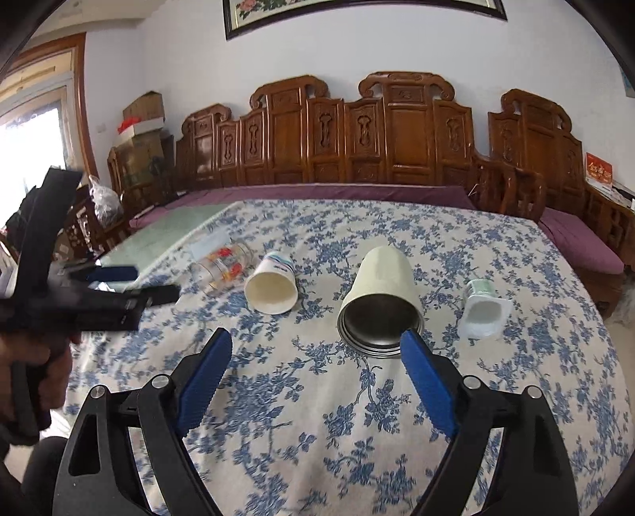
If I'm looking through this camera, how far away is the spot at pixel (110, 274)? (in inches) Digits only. 7.4
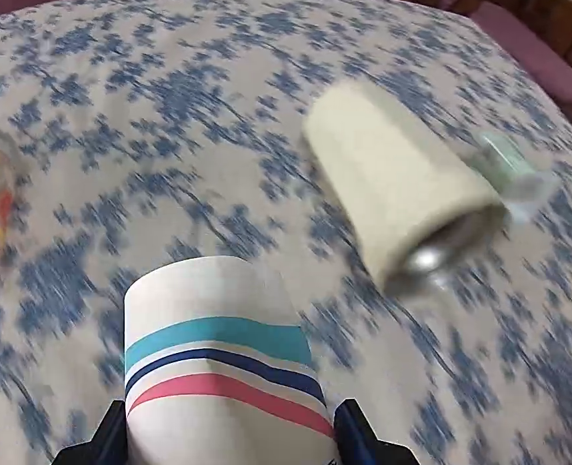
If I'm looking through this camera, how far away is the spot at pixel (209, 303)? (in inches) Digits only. 4.0
